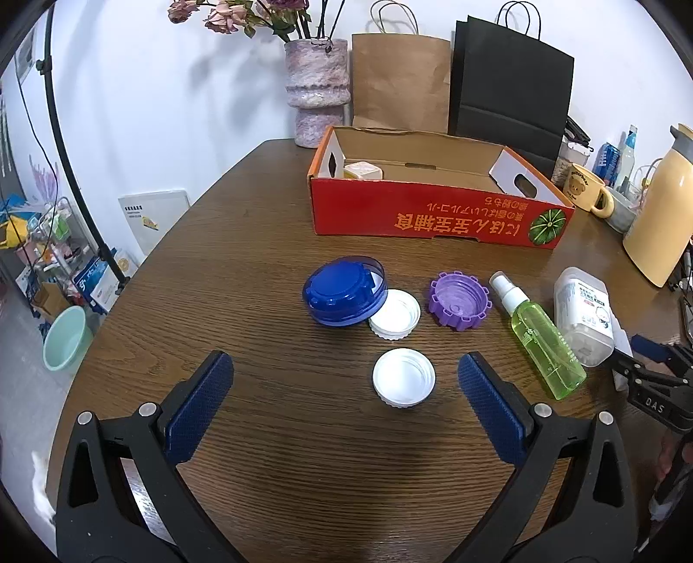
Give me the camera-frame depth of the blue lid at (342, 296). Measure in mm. 192 mm
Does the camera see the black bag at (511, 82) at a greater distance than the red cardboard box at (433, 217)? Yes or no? yes
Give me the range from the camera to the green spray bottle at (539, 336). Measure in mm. 166 mm
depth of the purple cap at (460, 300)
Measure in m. 0.207 m
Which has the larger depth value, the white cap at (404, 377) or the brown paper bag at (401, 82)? the brown paper bag
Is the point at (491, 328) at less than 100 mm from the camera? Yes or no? no
